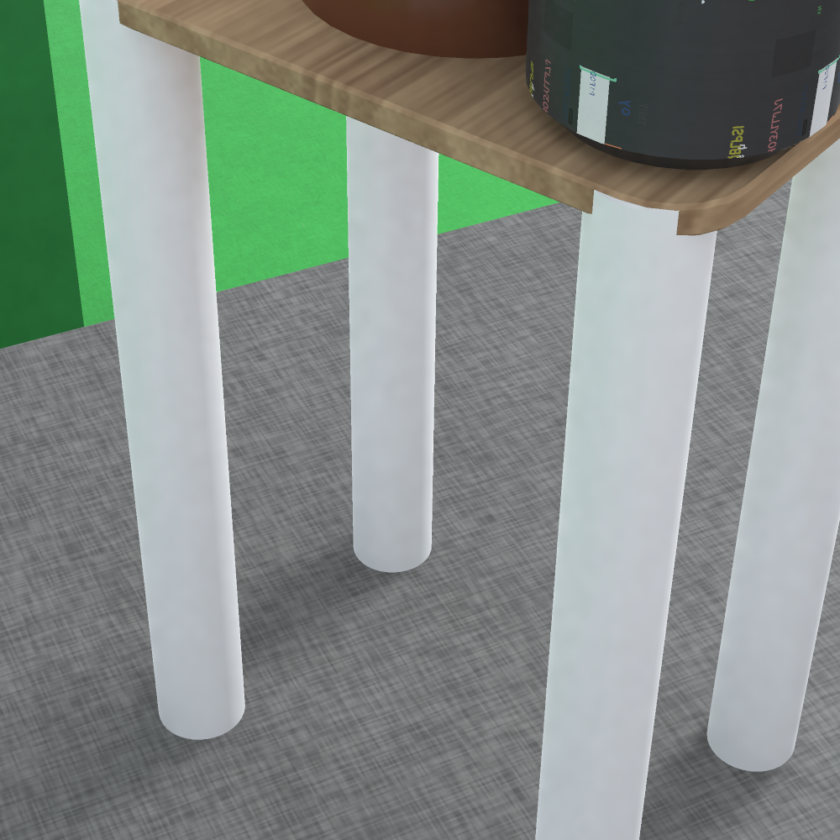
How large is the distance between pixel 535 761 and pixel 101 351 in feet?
0.93

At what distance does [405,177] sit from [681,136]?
0.684ft

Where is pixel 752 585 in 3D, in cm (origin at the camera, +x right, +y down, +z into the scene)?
(10.1, 5.0, 57.1)

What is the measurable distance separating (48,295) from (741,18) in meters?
1.50

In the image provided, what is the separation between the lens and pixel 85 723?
631 millimetres

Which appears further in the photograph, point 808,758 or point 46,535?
point 46,535

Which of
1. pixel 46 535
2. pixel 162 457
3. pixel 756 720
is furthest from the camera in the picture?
pixel 46 535

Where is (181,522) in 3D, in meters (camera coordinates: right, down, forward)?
(-0.072, 0.031, 0.566)

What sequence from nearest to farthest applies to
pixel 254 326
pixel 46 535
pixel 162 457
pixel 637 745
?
pixel 637 745 < pixel 162 457 < pixel 46 535 < pixel 254 326

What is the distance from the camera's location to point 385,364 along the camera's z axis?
24.82 inches

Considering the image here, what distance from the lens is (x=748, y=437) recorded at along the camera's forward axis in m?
0.75

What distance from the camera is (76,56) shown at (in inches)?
105.79

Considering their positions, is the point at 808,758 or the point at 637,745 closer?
the point at 637,745

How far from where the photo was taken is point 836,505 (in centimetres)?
55.0

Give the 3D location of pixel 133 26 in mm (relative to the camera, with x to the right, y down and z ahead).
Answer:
(-70, -96, 461)

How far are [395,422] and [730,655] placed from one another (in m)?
0.14

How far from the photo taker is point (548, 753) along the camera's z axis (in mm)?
503

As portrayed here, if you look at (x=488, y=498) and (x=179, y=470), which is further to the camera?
(x=488, y=498)

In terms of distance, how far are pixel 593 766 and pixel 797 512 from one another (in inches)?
4.14

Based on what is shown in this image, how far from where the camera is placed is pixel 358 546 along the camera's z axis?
2.268 feet

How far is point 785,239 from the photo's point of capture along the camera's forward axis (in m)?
0.50

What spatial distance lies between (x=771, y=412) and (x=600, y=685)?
0.10 meters

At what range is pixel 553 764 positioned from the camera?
50.3cm
